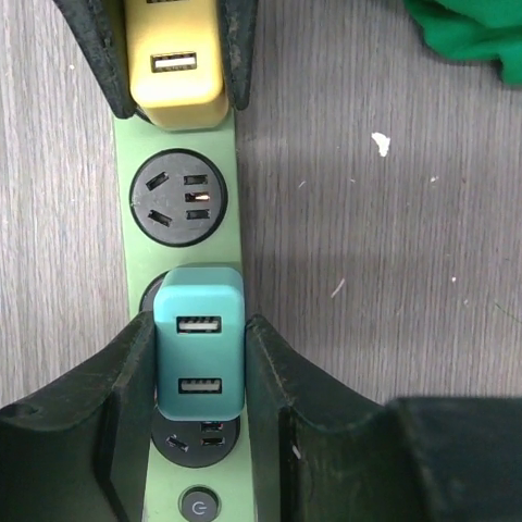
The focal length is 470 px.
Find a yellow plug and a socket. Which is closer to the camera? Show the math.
Yellow plug: at (171, 26), depth ~ 12.3 cm
Socket: at (177, 185), depth ~ 17.1 cm
Compare the depths: 12.3 < 17.1
Answer: yellow plug
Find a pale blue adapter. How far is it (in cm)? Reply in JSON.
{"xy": [199, 310], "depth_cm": 13.1}
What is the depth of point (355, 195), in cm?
20.2
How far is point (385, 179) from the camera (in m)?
0.201
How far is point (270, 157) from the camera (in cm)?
20.2
